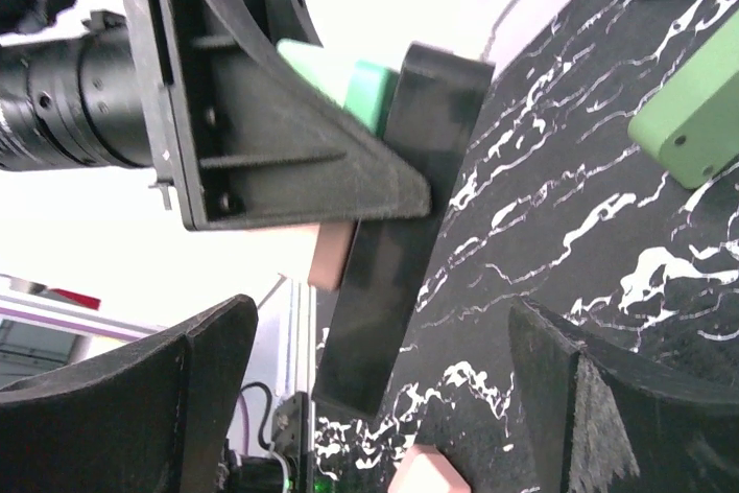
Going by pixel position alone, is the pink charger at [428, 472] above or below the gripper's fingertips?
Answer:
below
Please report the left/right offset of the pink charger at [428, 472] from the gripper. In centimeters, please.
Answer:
2.4cm to the right
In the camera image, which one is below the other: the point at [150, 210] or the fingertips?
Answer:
the fingertips
